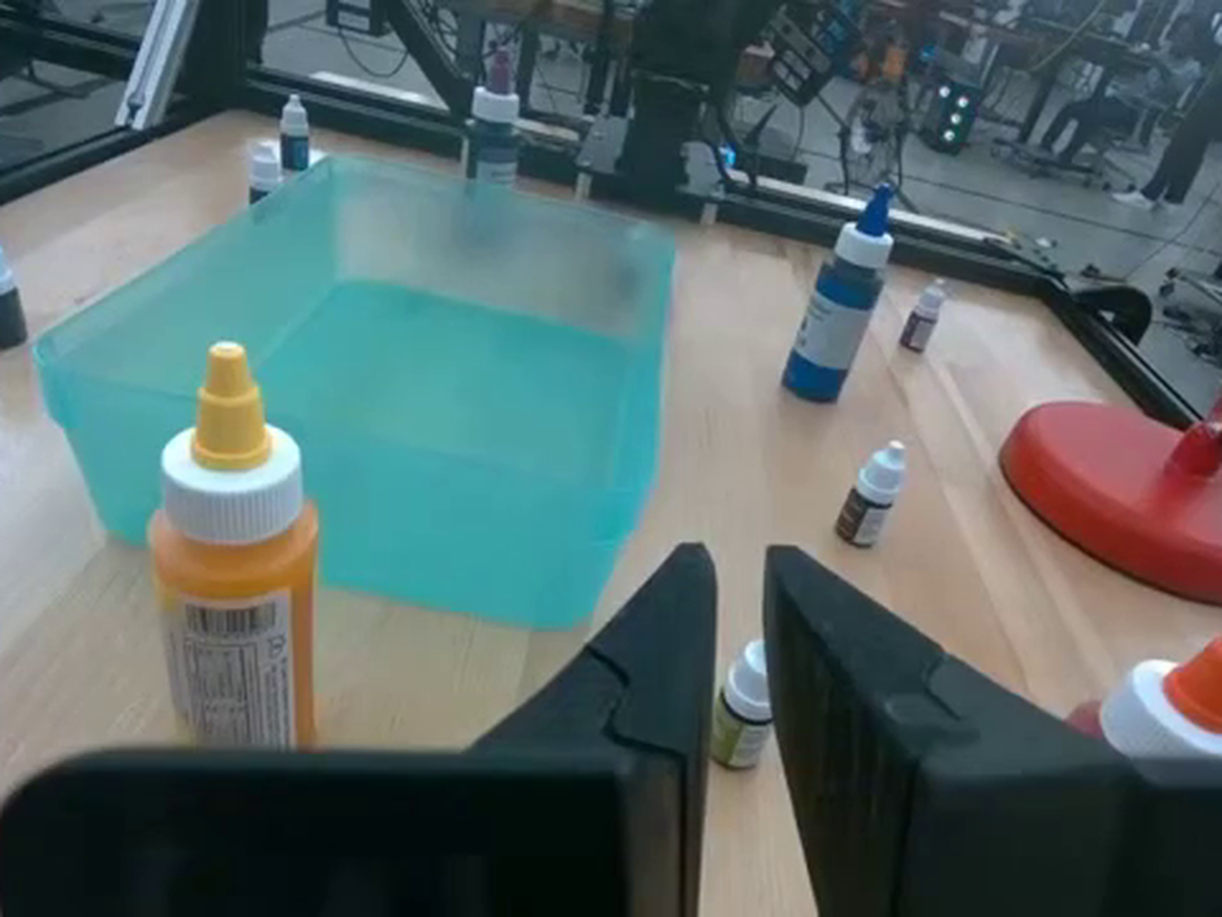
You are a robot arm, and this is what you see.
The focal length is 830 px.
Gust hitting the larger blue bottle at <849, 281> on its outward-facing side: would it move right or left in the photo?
left
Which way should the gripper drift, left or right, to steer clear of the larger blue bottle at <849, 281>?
left
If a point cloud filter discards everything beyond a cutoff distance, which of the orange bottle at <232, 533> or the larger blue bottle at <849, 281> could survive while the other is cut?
the orange bottle
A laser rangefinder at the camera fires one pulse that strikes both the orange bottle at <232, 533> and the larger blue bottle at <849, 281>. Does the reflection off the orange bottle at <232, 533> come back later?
no
